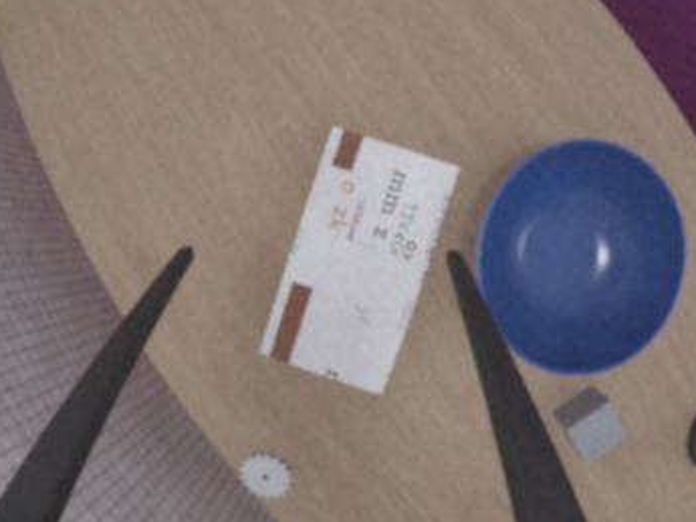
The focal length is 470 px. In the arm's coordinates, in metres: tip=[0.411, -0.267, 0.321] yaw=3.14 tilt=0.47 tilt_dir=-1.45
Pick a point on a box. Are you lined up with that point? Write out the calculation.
Box: at (358, 261)
Going straight down, the gripper lands at: (365, 234)
Error right in the image: about -0.005 m
Error up in the image: about -0.018 m
Image right, in the arm's axes = (cos(yaw), sin(yaw)) = (cos(3.14), sin(3.14)) = (-1.000, 0.002)
Image up, in the arm's axes = (-sin(yaw), cos(yaw)) = (-0.002, -1.000)
Move = error right * image right + error up * image up = -0.005 * (-1.000, 0.002) + (-0.018) * (-0.002, -1.000) = (0.005, 0.018) m
Target = tip + move = (0.411, -0.267) + (0.005, 0.018) = (0.416, -0.249) m
Length of the move = sqrt(0.005^2 + 0.018^2) = 0.019 m
Lined up (within 0.02 m)? 0.019 < 0.02, so yes
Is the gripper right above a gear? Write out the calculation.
Gear: at (267, 474)
Going straight down, the gripper lands at: (365, 234)
Error right in the image: about -0.082 m
Error up in the image: about -0.207 m
Image right, in the arm's axes = (cos(yaw), sin(yaw)) = (cos(3.14), sin(3.14)) = (-1.000, 0.002)
Image up, in the arm's axes = (-sin(yaw), cos(yaw)) = (-0.002, -1.000)
Move = error right * image right + error up * image up = -0.082 * (-1.000, 0.002) + (-0.207) * (-0.002, -1.000) = (0.082, 0.207) m
Target = tip + move = (0.411, -0.267) + (0.082, 0.207) = (0.493, -0.060) m
Length of the move = sqrt(0.082^2 + 0.207^2) = 0.223 m
Lined up (within 0.02 m)? 0.223 >= 0.02, so no
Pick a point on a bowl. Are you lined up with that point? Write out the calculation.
Bowl: at (582, 256)
Going straight down, the gripper lands at: (365, 234)
Error right in the image: about 0.171 m
Error up in the image: about -0.018 m
Image right, in the arm's axes = (cos(yaw), sin(yaw)) = (cos(3.14), sin(3.14)) = (-1.000, 0.002)
Image up, in the arm's axes = (-sin(yaw), cos(yaw)) = (-0.002, -1.000)
Move = error right * image right + error up * image up = 0.171 * (-1.000, 0.002) + (-0.018) * (-0.002, -1.000) = (-0.171, 0.018) m
Target = tip + move = (0.411, -0.267) + (-0.171, 0.018) = (0.240, -0.249) m
Length of the move = sqrt((-0.171)^2 + 0.018^2) = 0.172 m
Lined up (within 0.02 m)? 0.172 >= 0.02, so no
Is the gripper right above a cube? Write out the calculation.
Cube: at (590, 424)
Going straight down, the gripper lands at: (365, 234)
Error right in the image: about 0.173 m
Error up in the image: about -0.146 m
Image right, in the arm's axes = (cos(yaw), sin(yaw)) = (cos(3.14), sin(3.14)) = (-1.000, 0.002)
Image up, in the arm's axes = (-sin(yaw), cos(yaw)) = (-0.002, -1.000)
Move = error right * image right + error up * image up = 0.173 * (-1.000, 0.002) + (-0.146) * (-0.002, -1.000) = (-0.173, 0.146) m
Target = tip + move = (0.411, -0.267) + (-0.173, 0.146) = (0.238, -0.121) m
Length of the move = sqrt((-0.173)^2 + 0.146^2) = 0.226 m
Lined up (within 0.02 m)? 0.226 >= 0.02, so no
